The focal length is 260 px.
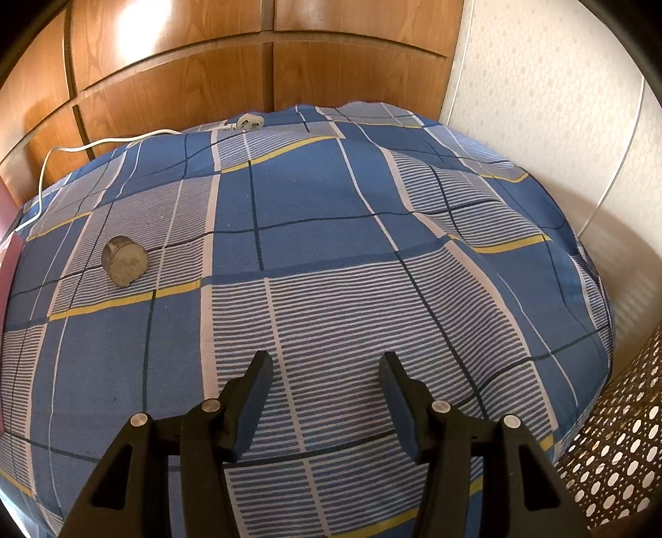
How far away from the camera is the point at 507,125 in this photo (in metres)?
0.309

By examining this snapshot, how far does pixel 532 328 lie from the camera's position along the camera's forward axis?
0.418ft

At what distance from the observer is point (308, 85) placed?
1.179 feet

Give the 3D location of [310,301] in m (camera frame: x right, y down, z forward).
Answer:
(-0.008, 0.008, 0.148)

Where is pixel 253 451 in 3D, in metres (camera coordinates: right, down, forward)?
(-0.031, 0.071, 0.092)

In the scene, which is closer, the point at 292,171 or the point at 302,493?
the point at 302,493

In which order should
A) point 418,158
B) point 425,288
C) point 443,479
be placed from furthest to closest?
point 418,158 > point 425,288 > point 443,479

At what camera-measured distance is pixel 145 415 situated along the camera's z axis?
62 millimetres

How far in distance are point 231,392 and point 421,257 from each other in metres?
0.151

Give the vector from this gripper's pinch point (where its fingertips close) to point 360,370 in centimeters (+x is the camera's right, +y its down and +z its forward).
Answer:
(1.7, 0.5, -0.6)

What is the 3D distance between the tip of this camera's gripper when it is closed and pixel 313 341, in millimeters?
12

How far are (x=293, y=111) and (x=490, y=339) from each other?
17.94 inches

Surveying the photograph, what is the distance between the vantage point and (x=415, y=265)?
0.558 ft

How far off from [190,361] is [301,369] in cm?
6.0

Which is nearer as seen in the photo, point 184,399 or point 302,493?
point 302,493

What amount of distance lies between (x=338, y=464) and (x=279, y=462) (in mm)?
25

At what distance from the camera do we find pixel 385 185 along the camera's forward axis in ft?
0.724

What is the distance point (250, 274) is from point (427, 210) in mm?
165

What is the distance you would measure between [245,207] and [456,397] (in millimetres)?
205

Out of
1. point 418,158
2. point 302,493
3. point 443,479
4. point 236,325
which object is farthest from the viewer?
point 418,158

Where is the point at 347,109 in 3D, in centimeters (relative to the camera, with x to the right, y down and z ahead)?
(4.2, -33.4, 39.0)

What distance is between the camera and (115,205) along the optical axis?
0.207m

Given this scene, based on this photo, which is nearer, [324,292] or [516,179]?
[324,292]

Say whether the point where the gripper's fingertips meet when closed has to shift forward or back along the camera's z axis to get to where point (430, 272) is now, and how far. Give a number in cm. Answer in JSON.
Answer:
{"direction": "forward", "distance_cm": 3.6}

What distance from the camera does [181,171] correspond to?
0.243 metres

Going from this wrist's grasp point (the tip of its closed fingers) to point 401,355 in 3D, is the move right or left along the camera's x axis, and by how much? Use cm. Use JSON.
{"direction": "right", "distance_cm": 4.0}

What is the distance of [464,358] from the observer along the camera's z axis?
0.123m
